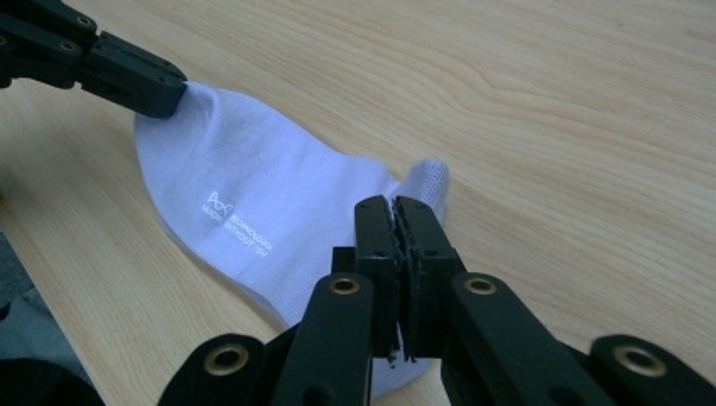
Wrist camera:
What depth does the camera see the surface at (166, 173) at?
About 19.1 centimeters

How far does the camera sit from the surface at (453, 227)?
About 17.3 centimeters

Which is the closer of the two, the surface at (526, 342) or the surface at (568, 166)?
The surface at (526, 342)

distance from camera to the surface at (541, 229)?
About 16.7 centimeters

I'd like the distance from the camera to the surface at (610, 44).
About 22.9 centimeters

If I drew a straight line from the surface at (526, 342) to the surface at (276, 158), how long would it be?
About 15.8 centimeters

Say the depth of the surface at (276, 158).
About 19.1 centimeters

